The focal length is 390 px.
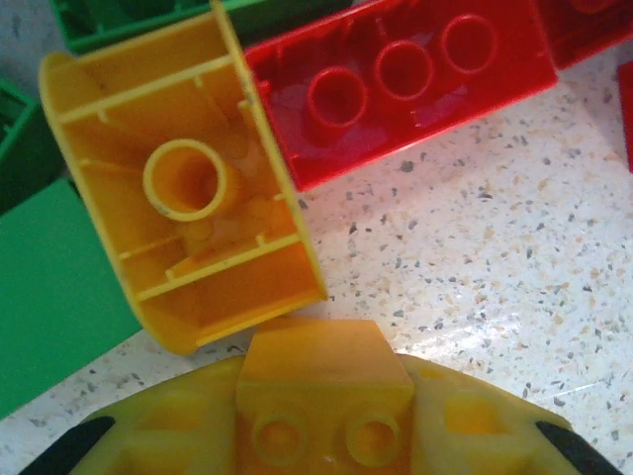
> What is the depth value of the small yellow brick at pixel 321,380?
2.6 inches
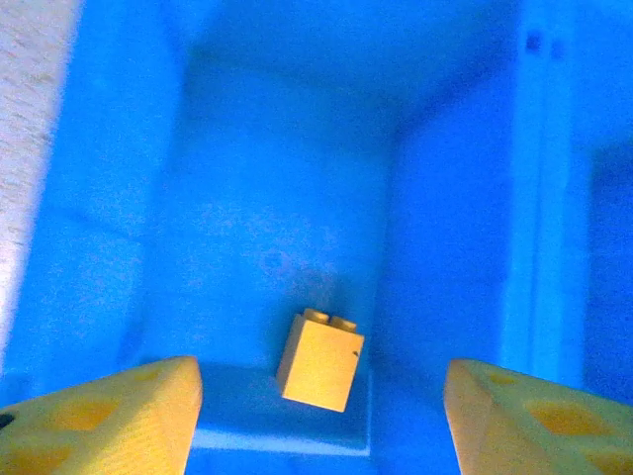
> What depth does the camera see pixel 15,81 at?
7.9 inches
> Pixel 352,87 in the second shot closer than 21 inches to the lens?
Yep
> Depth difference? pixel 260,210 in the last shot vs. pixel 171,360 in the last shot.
5.2 inches
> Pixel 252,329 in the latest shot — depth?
8.3 inches
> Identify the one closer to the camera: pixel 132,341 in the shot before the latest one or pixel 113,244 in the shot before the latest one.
Pixel 113,244 in the shot before the latest one
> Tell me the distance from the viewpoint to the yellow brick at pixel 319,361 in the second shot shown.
7.4 inches
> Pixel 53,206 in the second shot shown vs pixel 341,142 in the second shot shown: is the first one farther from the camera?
Nope
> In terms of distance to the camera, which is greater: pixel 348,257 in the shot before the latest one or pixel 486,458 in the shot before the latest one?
Pixel 348,257 in the shot before the latest one
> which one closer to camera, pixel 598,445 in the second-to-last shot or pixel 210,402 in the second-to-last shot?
Pixel 210,402 in the second-to-last shot
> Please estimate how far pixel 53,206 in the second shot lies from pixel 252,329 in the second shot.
4.9 inches
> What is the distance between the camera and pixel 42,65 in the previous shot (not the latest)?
2.4 inches
